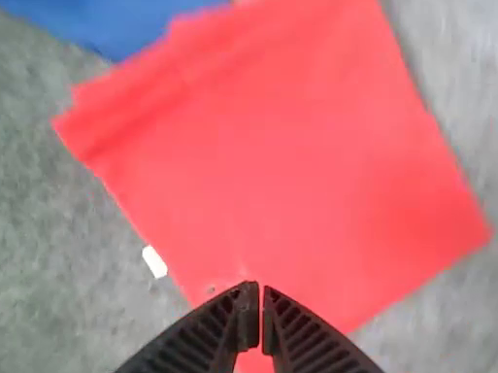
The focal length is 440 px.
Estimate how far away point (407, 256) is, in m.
0.238
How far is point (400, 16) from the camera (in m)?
0.216
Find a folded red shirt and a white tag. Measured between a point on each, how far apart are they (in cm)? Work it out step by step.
Folded red shirt: pixel (272, 165), depth ≈ 22.5 cm
White tag: pixel (152, 263), depth ≈ 23.1 cm
Offset in the image plane ≈ 8.1 cm
Depth offset = 23.1 - 22.5 = 0.6 cm
Distance = √(offset in the image plane² + depth offset²) = √(8.1² + 0.6²) = 8.1 cm
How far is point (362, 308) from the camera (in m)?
0.243
